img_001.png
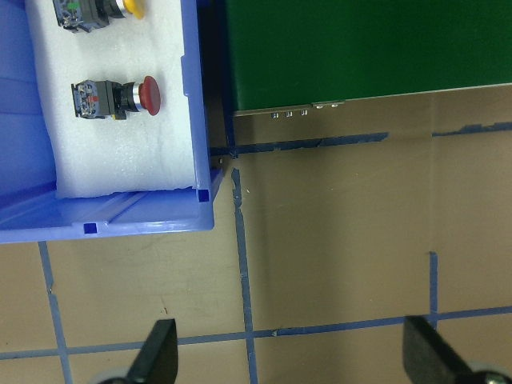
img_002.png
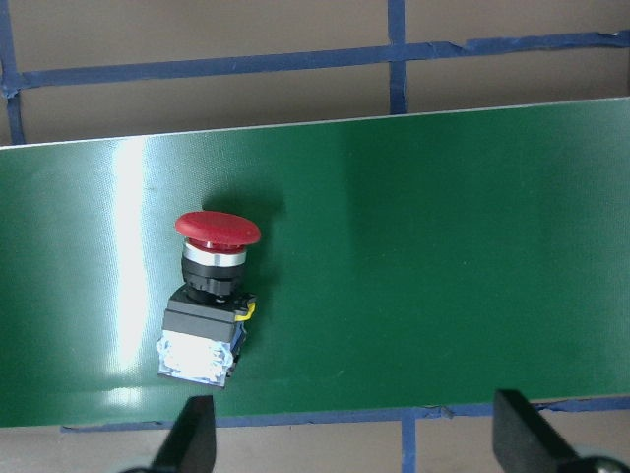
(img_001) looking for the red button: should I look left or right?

Left.

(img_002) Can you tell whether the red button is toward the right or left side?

Left.

